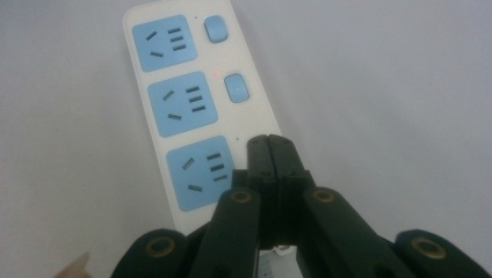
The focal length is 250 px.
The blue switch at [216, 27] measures 1.3 centimetres across.
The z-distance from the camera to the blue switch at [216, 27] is 15.9 centimetres.
